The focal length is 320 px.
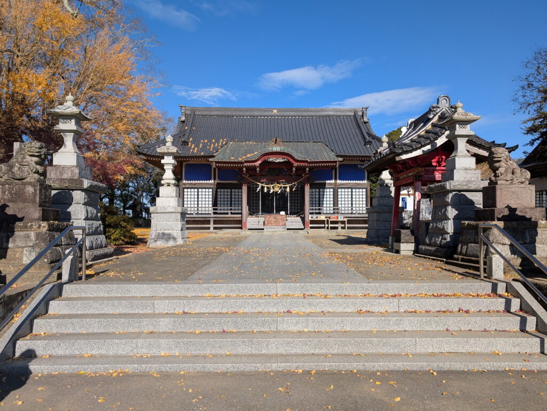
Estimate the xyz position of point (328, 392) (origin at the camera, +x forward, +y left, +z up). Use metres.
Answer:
(3.23, -0.56, -1.88)

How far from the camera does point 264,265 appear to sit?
7082mm

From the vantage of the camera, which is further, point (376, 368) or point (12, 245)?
point (12, 245)

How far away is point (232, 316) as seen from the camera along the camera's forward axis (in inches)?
175

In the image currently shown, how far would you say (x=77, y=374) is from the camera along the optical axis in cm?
363

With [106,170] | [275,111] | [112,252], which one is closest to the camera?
[112,252]

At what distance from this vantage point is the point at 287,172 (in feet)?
78.0

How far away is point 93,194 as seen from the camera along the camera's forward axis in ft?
25.2

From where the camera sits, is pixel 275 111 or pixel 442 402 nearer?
pixel 442 402

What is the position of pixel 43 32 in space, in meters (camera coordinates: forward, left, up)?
(11.12, 8.00, 6.00)

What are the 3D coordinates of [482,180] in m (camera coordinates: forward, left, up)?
(7.68, -4.99, 0.61)

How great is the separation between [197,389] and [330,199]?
73.1 ft

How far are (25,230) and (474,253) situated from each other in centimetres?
809

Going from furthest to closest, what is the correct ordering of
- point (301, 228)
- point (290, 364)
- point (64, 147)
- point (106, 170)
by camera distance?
point (301, 228) → point (106, 170) → point (64, 147) → point (290, 364)

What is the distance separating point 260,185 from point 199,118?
1043cm

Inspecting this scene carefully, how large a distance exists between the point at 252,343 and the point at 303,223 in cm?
1956

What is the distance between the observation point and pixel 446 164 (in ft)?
26.1

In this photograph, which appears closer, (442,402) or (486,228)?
(442,402)

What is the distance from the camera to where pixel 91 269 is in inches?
255

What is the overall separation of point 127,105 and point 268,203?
1496 centimetres

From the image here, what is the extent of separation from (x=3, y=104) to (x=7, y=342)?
11.1m

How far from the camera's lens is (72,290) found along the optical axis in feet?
16.2

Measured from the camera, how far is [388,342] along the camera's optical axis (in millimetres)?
3973
